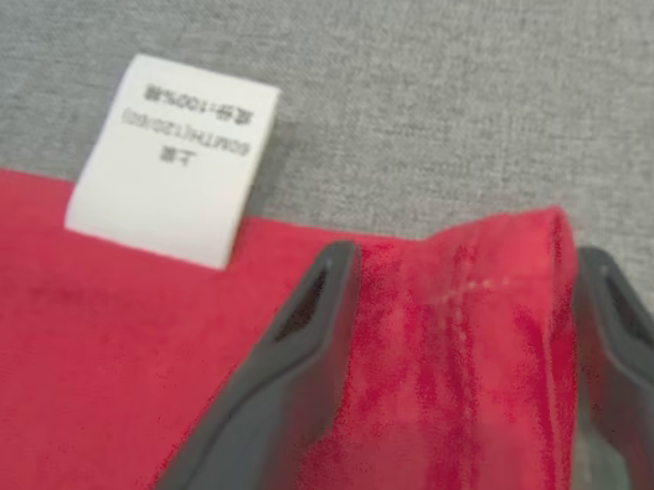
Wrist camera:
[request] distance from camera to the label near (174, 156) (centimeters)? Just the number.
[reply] 10.3
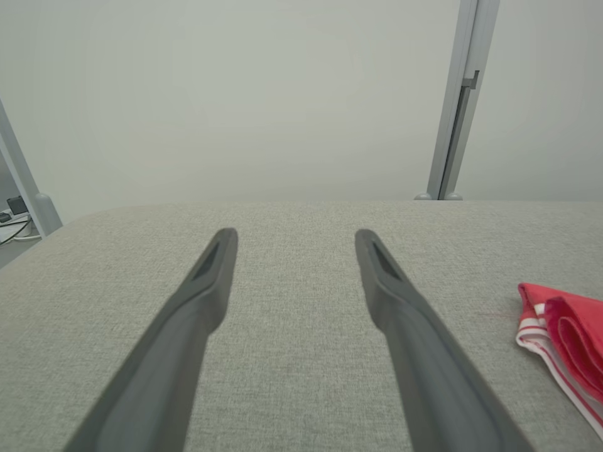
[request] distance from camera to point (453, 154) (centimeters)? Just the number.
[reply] 68.4
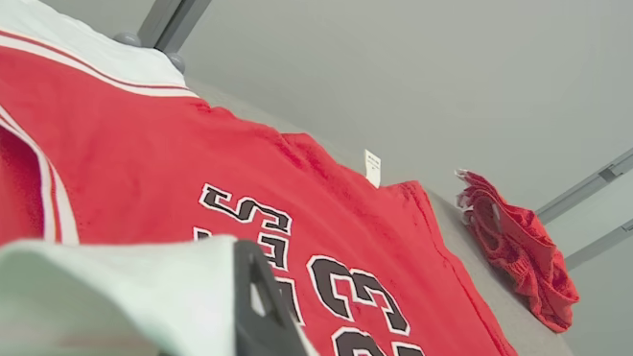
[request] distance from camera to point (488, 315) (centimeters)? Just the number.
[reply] 42.5
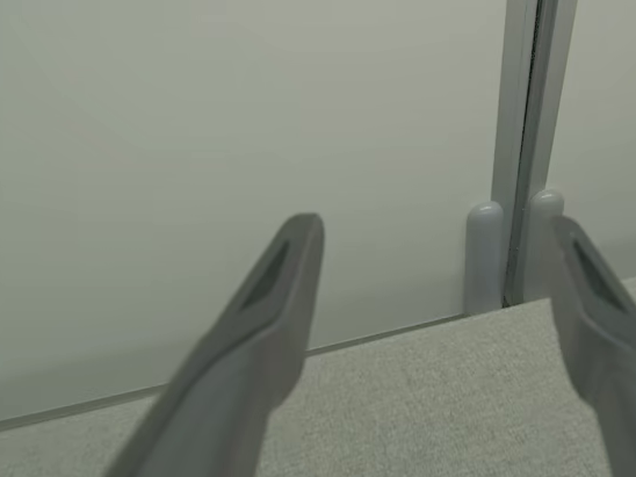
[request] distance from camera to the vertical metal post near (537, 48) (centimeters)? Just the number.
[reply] 47.1
